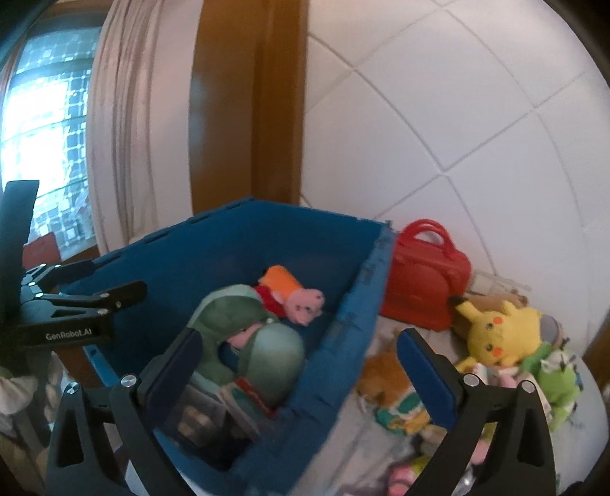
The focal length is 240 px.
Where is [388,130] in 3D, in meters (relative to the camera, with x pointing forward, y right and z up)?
(0.597, 0.241, 0.341)

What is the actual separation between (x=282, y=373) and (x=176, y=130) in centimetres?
117.2

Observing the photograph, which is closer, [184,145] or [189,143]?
[189,143]

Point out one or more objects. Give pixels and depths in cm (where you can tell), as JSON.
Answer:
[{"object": "red handbag", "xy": [424, 282], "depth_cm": 54.9}, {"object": "orange plush", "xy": [381, 377], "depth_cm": 37.5}, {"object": "green frog plush", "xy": [553, 377]}, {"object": "desk", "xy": [351, 450], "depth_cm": 30.4}, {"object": "yellow Pikachu plush", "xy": [496, 336], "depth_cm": 38.5}]

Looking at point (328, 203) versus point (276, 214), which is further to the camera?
point (328, 203)

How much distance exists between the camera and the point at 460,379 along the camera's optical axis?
0.212ft

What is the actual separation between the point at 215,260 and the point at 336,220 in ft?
1.028

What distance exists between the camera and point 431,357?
81 mm

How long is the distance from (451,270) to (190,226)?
0.632 metres

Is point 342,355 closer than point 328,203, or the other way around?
point 342,355

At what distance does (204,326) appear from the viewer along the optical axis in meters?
0.447

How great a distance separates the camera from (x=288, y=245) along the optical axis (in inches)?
26.26

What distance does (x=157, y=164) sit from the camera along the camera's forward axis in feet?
3.594

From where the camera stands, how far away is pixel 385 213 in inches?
27.26

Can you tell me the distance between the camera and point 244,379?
33.5 centimetres

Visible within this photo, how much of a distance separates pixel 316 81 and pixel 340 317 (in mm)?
717

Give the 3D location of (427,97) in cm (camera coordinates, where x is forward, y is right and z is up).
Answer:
(50.6, 34.9, 43.4)

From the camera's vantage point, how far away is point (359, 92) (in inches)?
22.99
